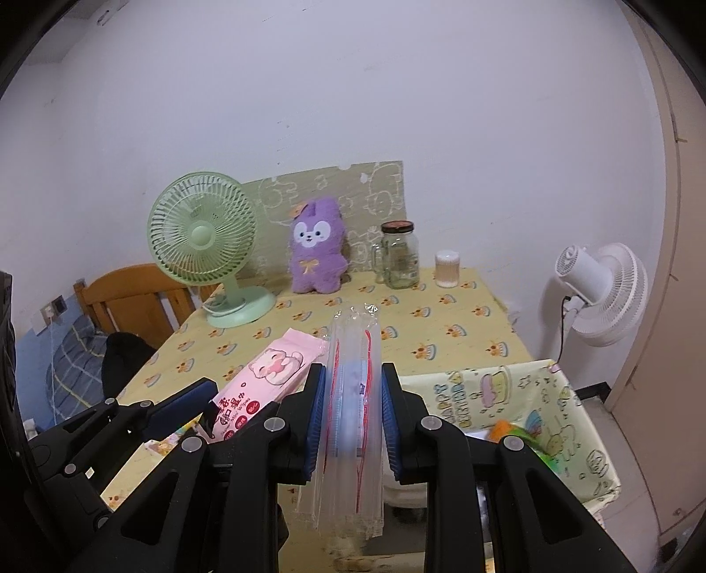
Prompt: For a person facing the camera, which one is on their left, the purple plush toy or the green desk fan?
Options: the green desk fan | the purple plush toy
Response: the purple plush toy

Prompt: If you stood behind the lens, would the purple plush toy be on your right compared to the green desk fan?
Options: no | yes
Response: yes

